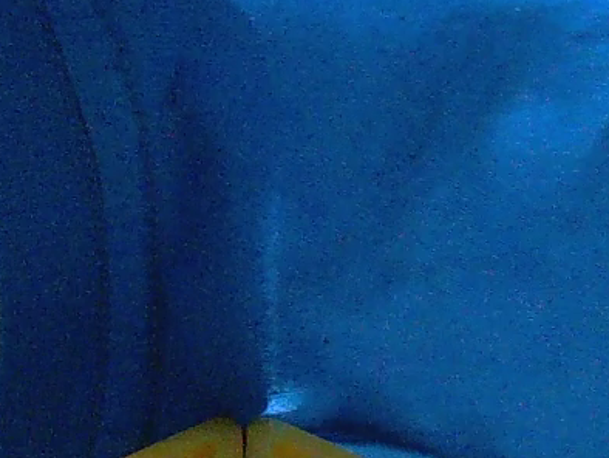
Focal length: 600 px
### What's the depth to the point at 458,452 in cm?
13.9

### Let me check the distance from the point at 495,59 to the point at 458,452. In cm, please.
8.6

### Find the distance between the point at 153,237 and the point at 74,209. In cm, please.
1.4

### In this photo, does the point at 360,51 lie less than 20 centimetres from the point the shot was taken from? Yes or no?
yes

### Give the depth of the point at 410,396 relative to the camera. In cm, please.
12.8

### How far does the camera sit from the point at 153,237 in cm?
9.8

